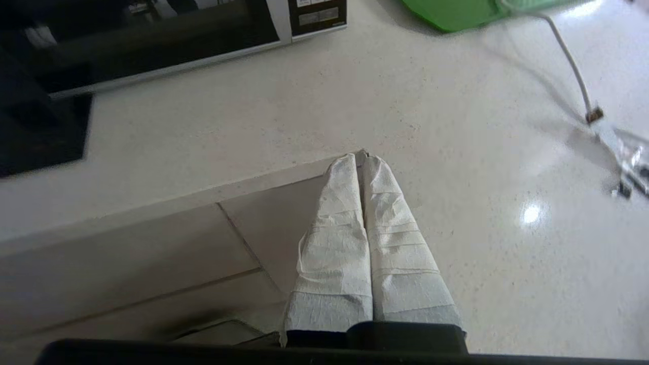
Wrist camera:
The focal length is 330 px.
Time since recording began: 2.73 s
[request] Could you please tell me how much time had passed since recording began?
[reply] 2.73 seconds had passed since recording began.
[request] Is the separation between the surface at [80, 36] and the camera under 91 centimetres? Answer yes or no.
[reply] Yes
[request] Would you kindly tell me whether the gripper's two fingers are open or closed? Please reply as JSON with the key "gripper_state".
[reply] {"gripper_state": "closed"}
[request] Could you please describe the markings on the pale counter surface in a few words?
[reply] Fine speckles
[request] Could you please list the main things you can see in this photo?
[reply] Countertop, appliance, green object, cable, taped gripper, tiled floor
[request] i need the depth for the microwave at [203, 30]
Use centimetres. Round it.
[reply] 49 centimetres
